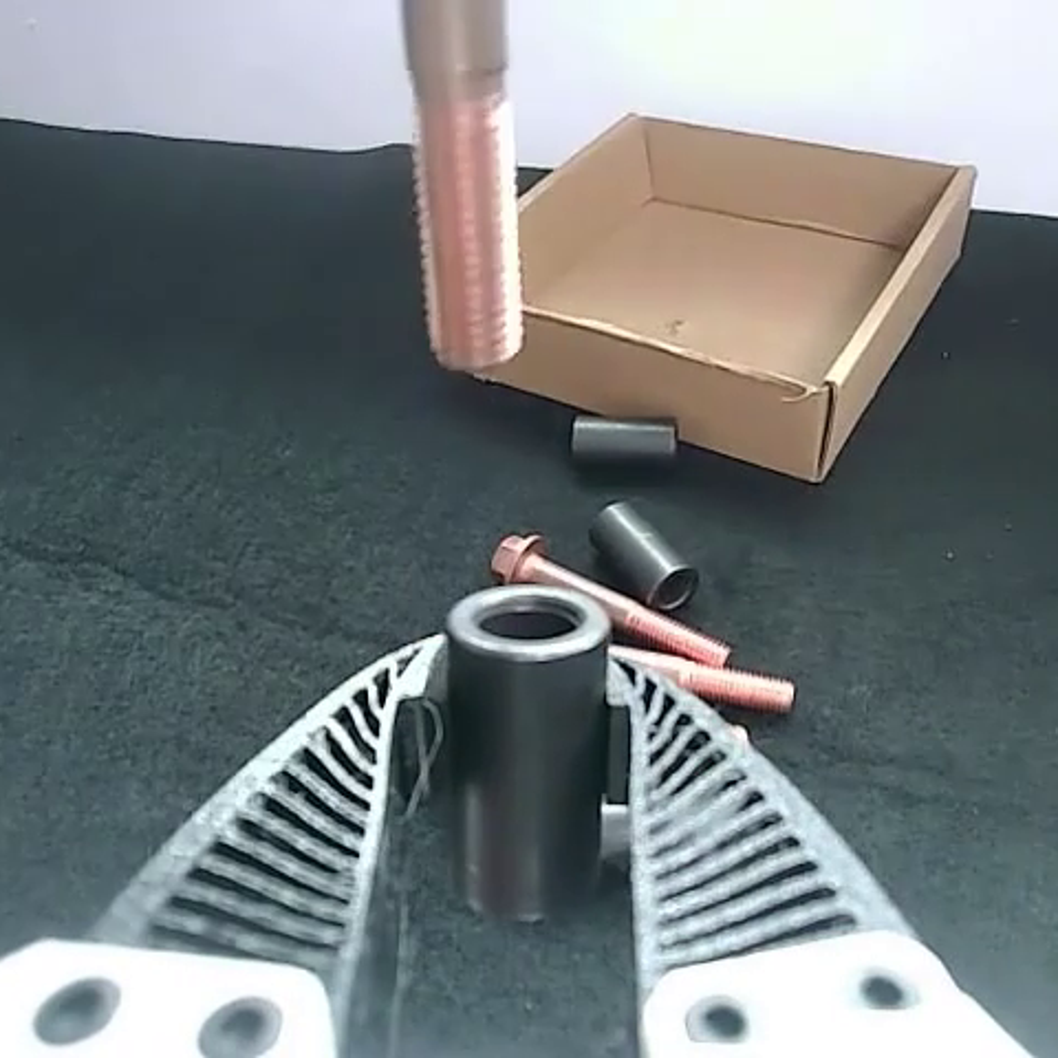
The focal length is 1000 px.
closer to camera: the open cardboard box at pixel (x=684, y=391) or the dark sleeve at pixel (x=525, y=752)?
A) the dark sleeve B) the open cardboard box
A
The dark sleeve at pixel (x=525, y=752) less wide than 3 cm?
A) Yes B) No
A
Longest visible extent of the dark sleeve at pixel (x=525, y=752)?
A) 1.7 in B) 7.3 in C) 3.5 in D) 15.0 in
A
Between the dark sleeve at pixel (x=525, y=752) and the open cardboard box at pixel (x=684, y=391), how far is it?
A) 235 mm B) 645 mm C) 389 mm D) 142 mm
A
